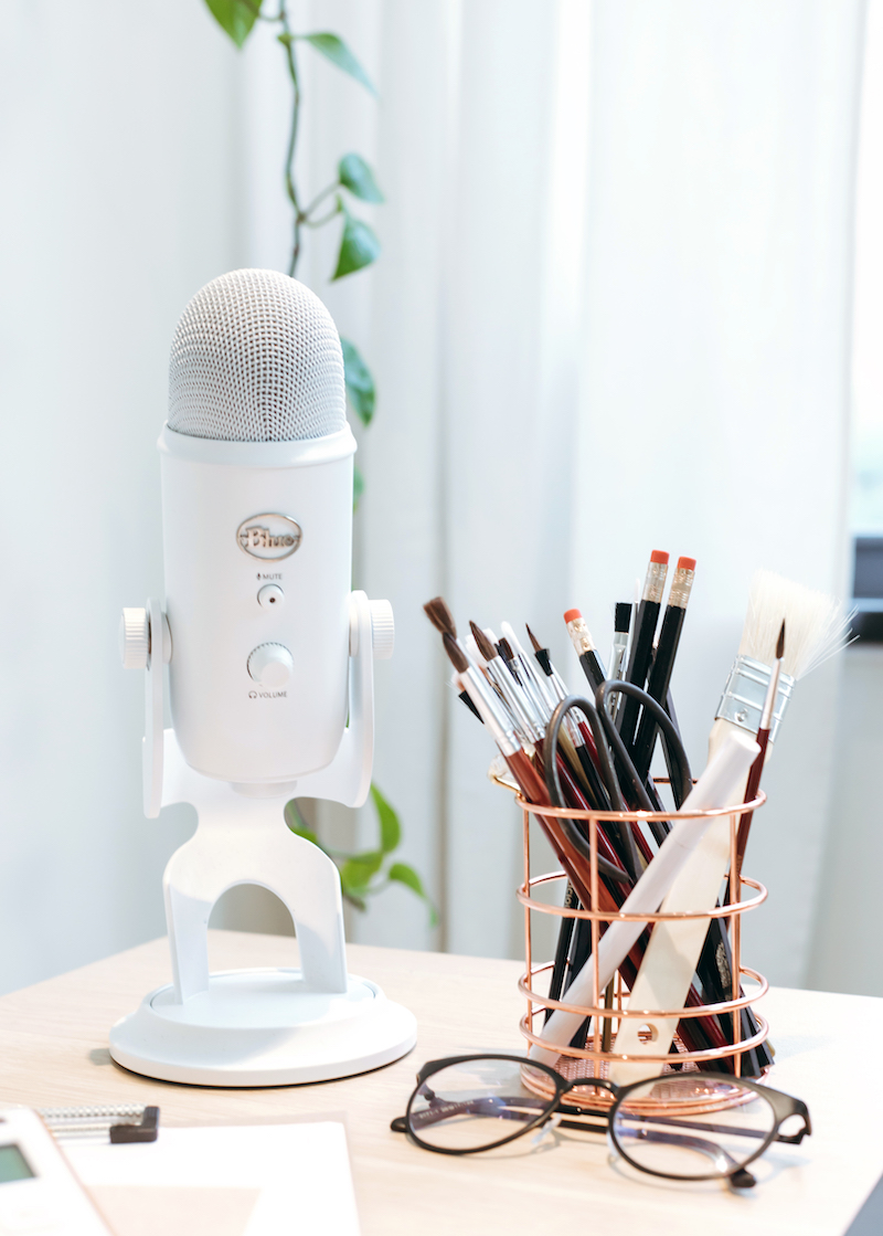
(1) quick check: the eyeglasses located at (631,1124) or the white desk stand foot located at (255,1000) closer to cam?
Solution: eyeglasses
(2) Looking at the black pencil located at (665,662), how wide is it? (Unit: cm) Just the number.
Solution: 0.6
(3) Would a 20 cm slot accommodate the copper wire pencil holder located at (620,1006) widthwise?
Solution: yes
(4) Is the white desk stand foot located at (255,1000) bigger than the white microphone located at (258,692), or the other way around?
Solution: white microphone
